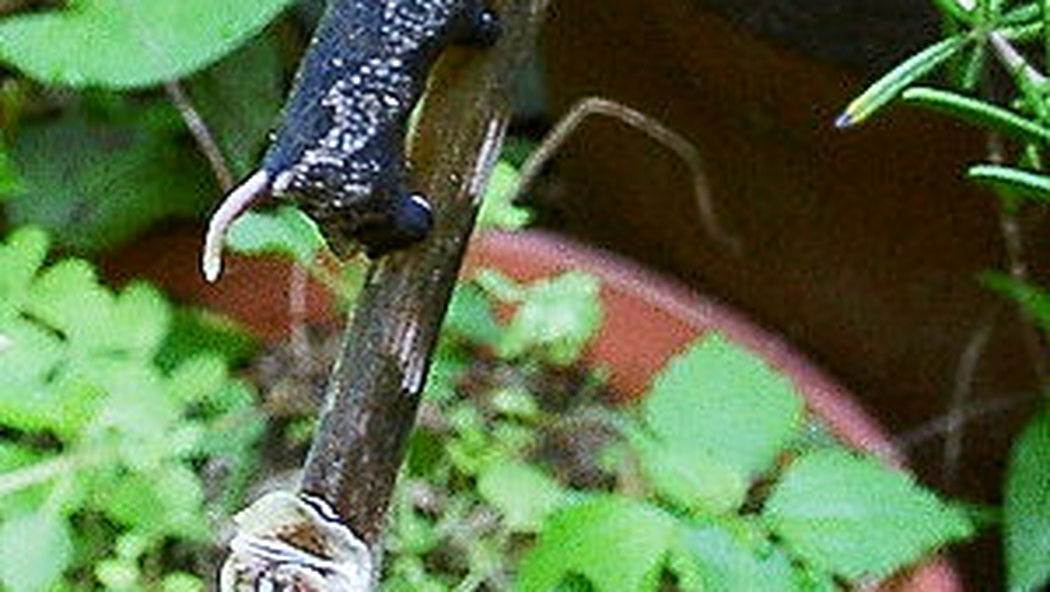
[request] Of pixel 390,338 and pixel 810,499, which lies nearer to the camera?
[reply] pixel 390,338
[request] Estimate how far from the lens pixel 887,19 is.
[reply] 0.509 meters
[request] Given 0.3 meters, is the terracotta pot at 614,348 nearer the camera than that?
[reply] no
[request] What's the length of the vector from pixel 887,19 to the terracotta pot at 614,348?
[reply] 0.091 meters
